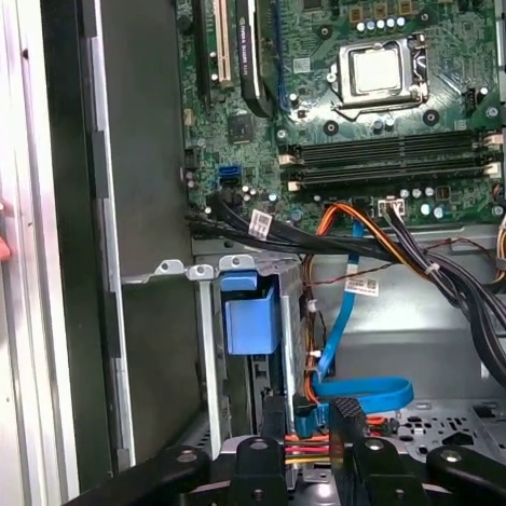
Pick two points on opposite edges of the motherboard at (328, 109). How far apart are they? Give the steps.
Physical size ≈ 24.7 cm
Endpoints: (183, 109), (504, 109)
Size in the image = 504 − 183 = 321 px
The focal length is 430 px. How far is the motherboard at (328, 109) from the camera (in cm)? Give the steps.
Distance = focal length × physical size ÷ size in the image = 430 × 24.7 ÷ 321 = 33.1 cm
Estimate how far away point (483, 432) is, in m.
0.30
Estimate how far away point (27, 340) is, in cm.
40.6
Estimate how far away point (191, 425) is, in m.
0.32
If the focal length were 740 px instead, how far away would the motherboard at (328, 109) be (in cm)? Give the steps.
Distance = focal length × physical size ÷ size in the image = 740 × 24.7 ÷ 321 = 56.9 cm
